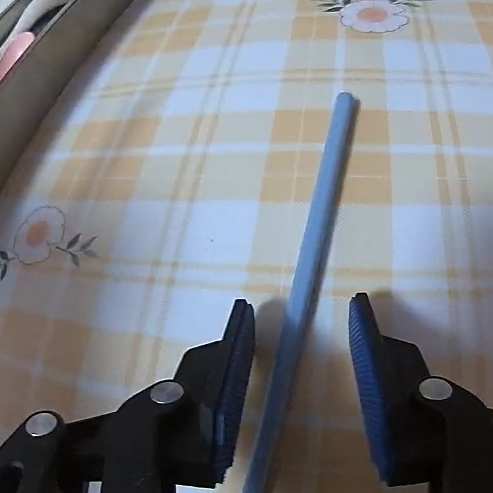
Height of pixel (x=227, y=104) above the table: 0.0 centimetres
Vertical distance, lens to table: 12.8 centimetres
